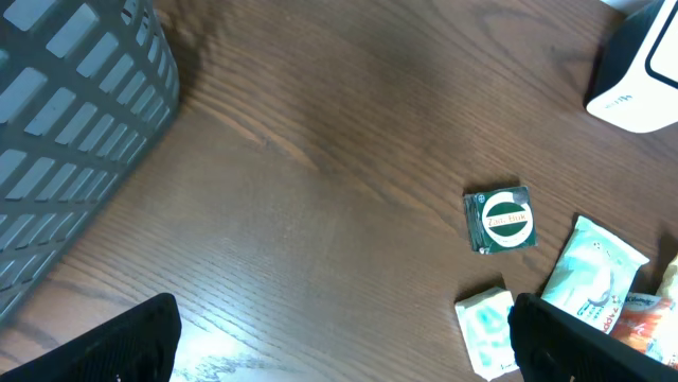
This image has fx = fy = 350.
The off-center distance of the grey slatted basket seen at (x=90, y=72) from the gripper centerline is 133 mm left.
Laterally, the green packet lies away from the gripper tips by 161 mm right.
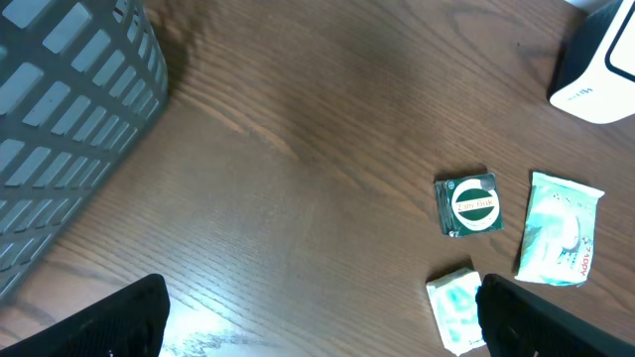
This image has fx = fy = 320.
The off-center distance of the grey slatted basket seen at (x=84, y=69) from the gripper centerline is 128 mm left.
Laterally, the packet seen at (x=557, y=254) lies away from the gripper tips by 262 mm right.
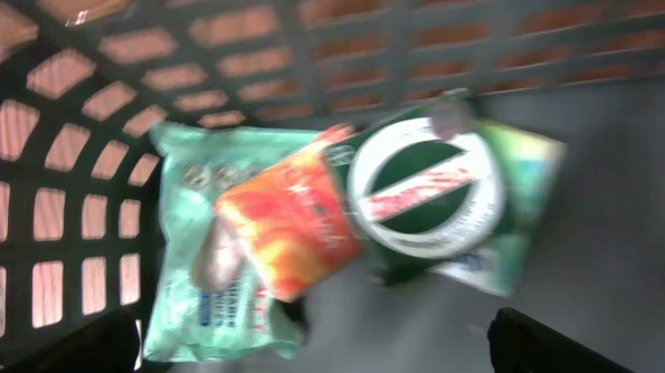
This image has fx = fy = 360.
The off-center distance of the green packet seen at (x=209, y=325) from the gripper centerline is 48 mm left.
Laterally, the orange packet seen at (x=281, y=210) lies away from the gripper tips by 12 mm left.
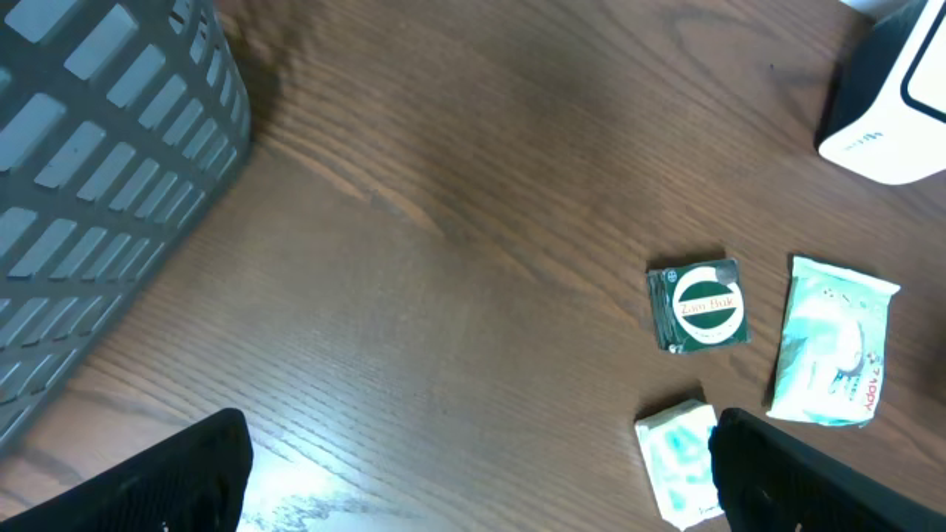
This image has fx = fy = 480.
The off-center distance of the grey slatted basket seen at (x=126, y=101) from the gripper centerline is 127 mm left.
Laterally, the packet seen at (x=829, y=377) lies away from the gripper tips by 263 mm right.
